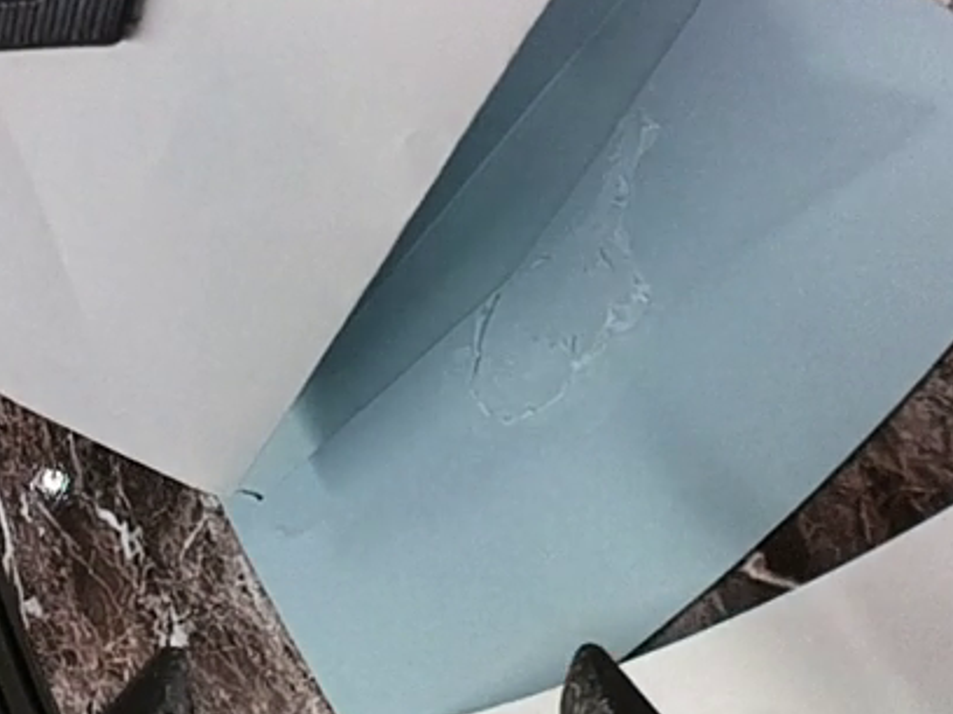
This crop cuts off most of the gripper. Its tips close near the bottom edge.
<question>Range to the plain white sheet near (x=912, y=698) (cm)?</question>
<answer>11.1 cm</answer>
<question>In order to align with the plain white sheet near (x=912, y=698), should the arm translate left or right?</question>
<answer>right</answer>
<question>In the wrist image, what vertical offset does the plain white sheet near (x=912, y=698) have from the end effector's pointing axis (cm)?</question>
<answer>3.0 cm down</answer>
